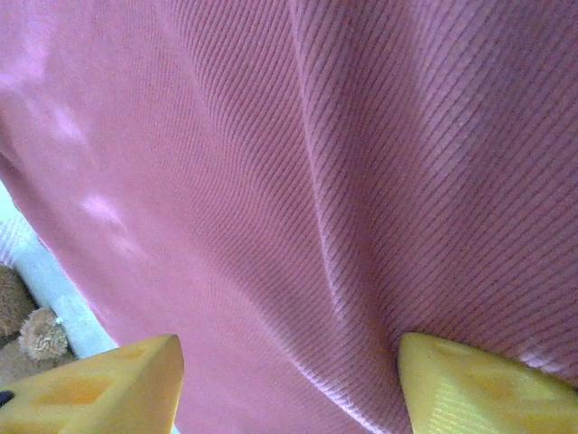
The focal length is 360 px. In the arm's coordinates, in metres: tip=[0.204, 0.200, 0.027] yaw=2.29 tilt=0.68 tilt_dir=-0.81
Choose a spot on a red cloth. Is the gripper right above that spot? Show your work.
Red cloth: at (285, 184)
Spot straight below the gripper: (320, 322)
Offset right in the picture ≈ -0.015 m
Offset up in the picture ≈ 0.038 m
Picture right, in the arm's axes = (cos(yaw), sin(yaw)) = (cos(2.29), sin(2.29)) = (-0.659, 0.752)
Picture up, in the arm's axes = (-sin(yaw), cos(yaw)) = (-0.752, -0.659)
Move = offset right * picture right + offset up * picture up = -0.015 * (-0.659, 0.752) + 0.038 * (-0.752, -0.659) = (-0.019, -0.036) m
Goal = tip + move = (0.204, 0.200) + (-0.019, -0.036) = (0.185, 0.164) m
Distance to move = sqrt((-0.019)^2 + (-0.036)^2) = 0.041 m
Lined up (within 0.02 m)? 0.041 >= 0.02, so no
